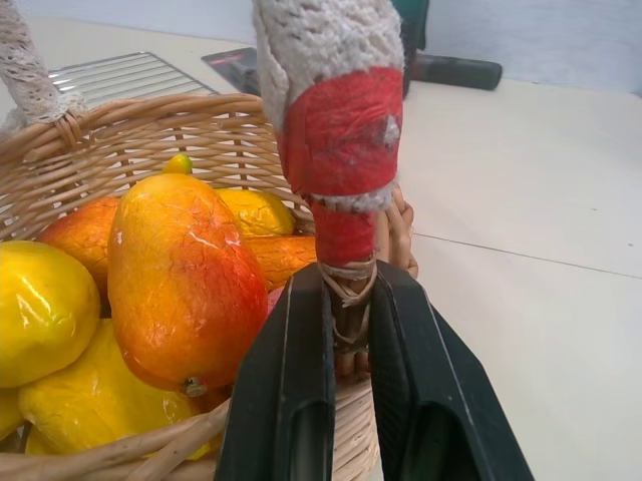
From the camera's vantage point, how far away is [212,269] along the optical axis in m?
0.13

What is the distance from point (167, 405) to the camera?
136 mm

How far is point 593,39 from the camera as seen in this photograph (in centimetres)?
55.2

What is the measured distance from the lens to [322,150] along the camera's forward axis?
6.0 cm

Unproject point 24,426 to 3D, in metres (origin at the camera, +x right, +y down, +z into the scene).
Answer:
(-0.115, 0.074, 0.154)

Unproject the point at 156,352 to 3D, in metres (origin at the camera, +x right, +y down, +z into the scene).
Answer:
(-0.046, 0.033, 0.115)

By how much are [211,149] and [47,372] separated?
135 mm

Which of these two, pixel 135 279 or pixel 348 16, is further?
pixel 135 279

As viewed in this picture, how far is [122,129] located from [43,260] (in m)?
0.09

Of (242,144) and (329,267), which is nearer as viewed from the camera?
(329,267)

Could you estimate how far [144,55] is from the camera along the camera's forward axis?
0.59 meters

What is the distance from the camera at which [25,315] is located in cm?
13.4

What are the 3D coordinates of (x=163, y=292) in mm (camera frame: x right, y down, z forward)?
(-46, 16, 119)

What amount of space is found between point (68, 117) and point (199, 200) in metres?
0.12

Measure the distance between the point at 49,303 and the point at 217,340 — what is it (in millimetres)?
70

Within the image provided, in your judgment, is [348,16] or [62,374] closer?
[348,16]

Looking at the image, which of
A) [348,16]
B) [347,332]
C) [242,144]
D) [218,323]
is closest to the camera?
[348,16]

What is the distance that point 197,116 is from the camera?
22.3 cm

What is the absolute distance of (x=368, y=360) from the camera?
0.281 ft

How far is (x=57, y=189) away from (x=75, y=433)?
139 millimetres

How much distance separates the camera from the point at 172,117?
221mm

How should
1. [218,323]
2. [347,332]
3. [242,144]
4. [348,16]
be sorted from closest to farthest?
[348,16] → [347,332] → [218,323] → [242,144]

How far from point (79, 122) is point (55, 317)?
12.0cm
